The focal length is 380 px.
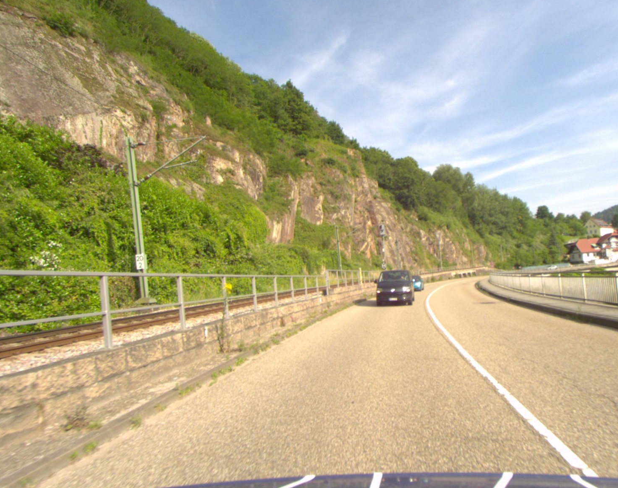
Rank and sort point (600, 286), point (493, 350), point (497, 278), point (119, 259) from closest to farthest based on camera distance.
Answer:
point (493, 350) → point (600, 286) → point (119, 259) → point (497, 278)

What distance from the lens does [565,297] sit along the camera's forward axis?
47.8 feet

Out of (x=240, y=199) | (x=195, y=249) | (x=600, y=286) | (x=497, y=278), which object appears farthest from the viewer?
(x=240, y=199)

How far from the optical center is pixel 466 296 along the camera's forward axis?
2398cm

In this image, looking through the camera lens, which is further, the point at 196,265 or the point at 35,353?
the point at 196,265

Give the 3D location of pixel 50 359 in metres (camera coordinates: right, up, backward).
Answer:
(-4.70, -2.21, -8.04)

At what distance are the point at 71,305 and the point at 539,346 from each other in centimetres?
1396

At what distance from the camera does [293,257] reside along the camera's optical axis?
135ft

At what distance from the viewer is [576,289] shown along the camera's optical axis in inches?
531

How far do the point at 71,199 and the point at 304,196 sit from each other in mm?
46268

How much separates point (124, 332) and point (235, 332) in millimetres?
3178

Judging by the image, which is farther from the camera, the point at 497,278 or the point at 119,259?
the point at 497,278

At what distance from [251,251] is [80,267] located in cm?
1497

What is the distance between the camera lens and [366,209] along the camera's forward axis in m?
75.2

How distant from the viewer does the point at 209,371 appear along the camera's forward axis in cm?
722

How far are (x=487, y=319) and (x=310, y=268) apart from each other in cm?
3139

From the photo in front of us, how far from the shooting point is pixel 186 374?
701 cm

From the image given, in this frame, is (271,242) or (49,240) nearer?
(49,240)

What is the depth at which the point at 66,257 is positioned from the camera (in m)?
19.2

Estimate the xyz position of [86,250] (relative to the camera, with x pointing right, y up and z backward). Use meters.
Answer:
(-9.85, -0.45, -19.87)

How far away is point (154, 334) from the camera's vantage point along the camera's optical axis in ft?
35.6

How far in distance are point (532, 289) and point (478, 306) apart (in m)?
4.99

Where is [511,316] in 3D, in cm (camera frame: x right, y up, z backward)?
(748, -262, -1279)
